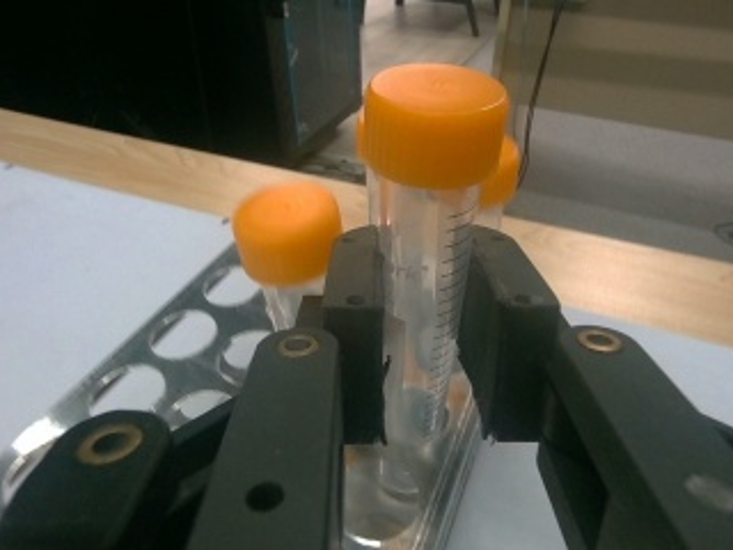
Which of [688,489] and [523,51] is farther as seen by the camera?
[523,51]

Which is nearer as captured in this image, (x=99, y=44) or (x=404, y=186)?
(x=404, y=186)

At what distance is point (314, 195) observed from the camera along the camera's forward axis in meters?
0.093

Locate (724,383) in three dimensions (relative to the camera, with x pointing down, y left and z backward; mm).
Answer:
(49, -161, -216)

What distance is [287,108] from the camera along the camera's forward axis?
1.502m

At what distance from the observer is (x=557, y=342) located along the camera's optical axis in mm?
73

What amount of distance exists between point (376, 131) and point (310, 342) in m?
0.031

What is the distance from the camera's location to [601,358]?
0.067 metres

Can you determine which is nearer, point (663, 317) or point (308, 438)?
point (308, 438)

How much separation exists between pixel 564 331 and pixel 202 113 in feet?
4.632

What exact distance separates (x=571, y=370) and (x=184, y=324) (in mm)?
222

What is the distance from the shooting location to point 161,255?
0.979 feet

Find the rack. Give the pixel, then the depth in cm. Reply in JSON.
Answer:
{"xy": [184, 370], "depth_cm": 23.1}

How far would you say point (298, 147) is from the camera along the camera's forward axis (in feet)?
5.383

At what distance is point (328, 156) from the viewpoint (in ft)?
6.040

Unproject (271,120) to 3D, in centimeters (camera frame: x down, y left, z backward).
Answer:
(-45.0, 27.5, -145.7)

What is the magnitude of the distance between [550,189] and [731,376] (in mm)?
1545

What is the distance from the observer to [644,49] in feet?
3.693
